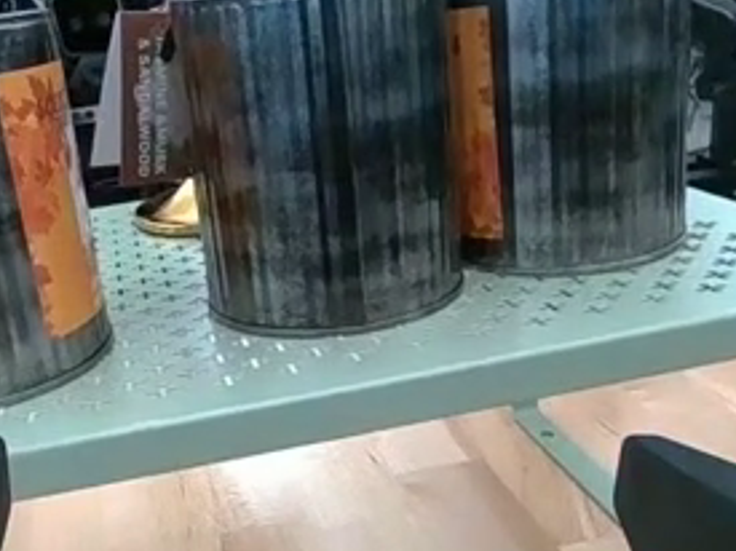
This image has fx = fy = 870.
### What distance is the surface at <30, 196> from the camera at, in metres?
Roughly 0.200 m from the viewpoint.

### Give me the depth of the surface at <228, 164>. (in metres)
Close to 0.222 m.

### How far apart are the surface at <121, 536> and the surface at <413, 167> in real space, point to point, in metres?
Just about 0.266 m.

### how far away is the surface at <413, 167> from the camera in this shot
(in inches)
The surface at <413, 167> sits about 8.9 in away.

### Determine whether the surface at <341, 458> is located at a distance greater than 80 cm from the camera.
No

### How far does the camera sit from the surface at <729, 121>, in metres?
Looks like 0.874 m.

